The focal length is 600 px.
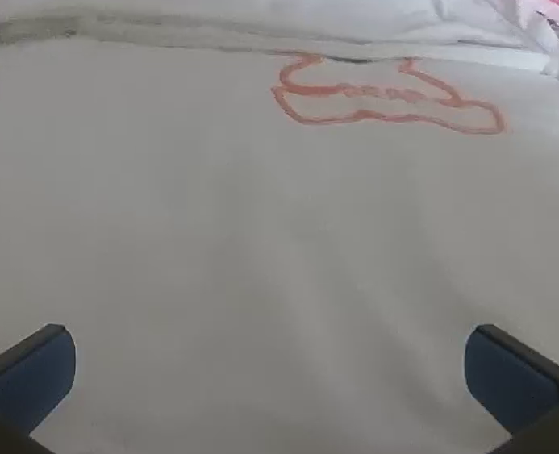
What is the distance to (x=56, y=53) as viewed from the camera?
31.5cm

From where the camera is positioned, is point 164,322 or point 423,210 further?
point 423,210

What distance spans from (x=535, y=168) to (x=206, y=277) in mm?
183

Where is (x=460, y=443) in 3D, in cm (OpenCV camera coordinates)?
(4.9, 5.9, 15.1)

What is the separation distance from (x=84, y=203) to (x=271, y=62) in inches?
6.65

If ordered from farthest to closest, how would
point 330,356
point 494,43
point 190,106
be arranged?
point 494,43, point 190,106, point 330,356

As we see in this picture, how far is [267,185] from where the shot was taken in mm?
236

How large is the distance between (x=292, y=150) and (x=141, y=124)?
0.069 meters

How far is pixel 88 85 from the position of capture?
28.6 cm

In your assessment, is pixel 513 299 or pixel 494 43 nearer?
pixel 513 299

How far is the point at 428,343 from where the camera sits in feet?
0.585

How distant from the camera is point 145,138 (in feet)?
0.828

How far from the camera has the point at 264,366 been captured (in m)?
0.165

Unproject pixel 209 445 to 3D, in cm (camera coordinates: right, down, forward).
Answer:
(-1.7, 5.5, 14.3)

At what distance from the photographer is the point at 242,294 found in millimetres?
186

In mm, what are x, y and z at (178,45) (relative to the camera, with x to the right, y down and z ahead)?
(-61, -109, 348)

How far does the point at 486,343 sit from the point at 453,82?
0.895 ft

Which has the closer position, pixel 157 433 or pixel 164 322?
pixel 157 433

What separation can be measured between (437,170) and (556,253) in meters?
0.068

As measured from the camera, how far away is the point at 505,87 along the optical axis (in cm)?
36.8

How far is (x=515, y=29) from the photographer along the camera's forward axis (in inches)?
17.95

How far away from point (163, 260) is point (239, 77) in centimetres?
15.3

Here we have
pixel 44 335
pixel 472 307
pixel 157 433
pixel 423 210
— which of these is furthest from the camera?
pixel 423 210
